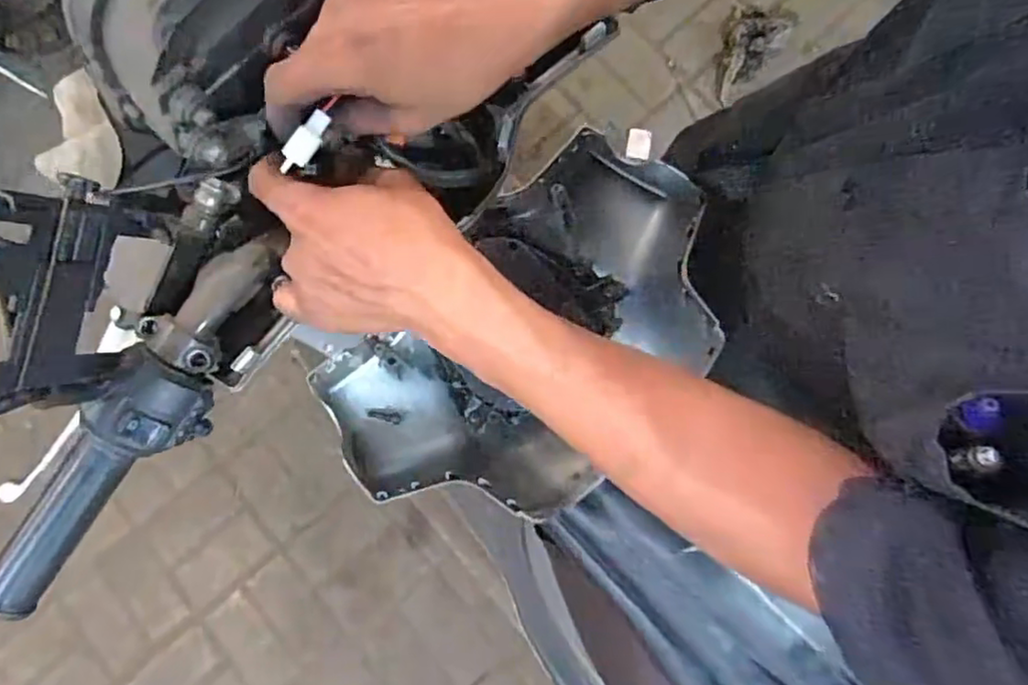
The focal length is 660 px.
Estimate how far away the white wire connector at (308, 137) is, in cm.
35.8
